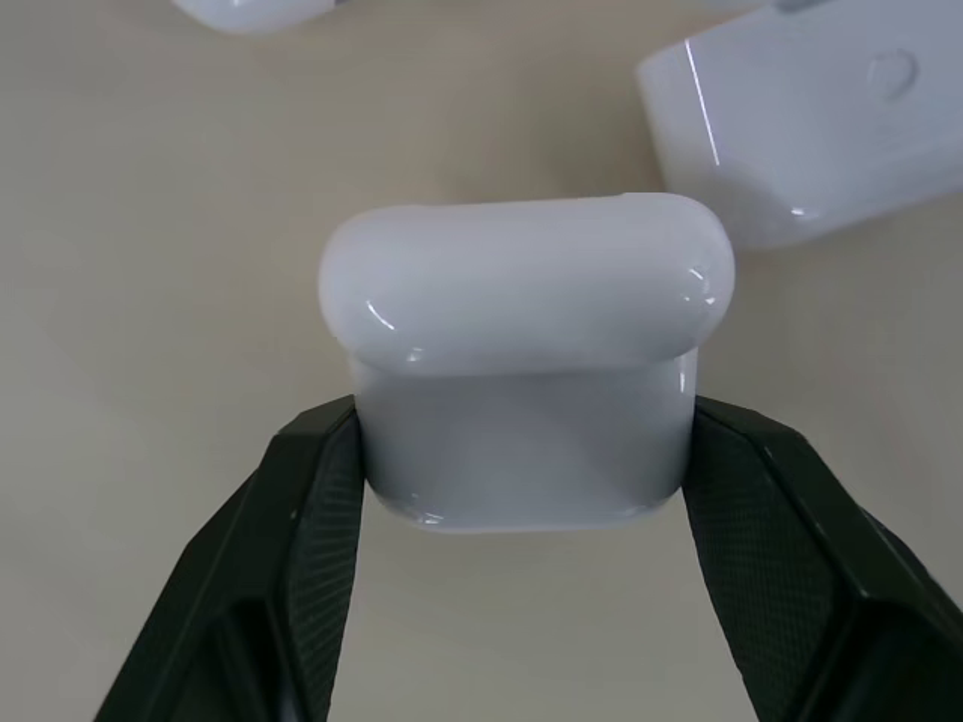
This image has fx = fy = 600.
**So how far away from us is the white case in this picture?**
approx. 7.8 cm

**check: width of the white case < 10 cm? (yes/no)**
yes

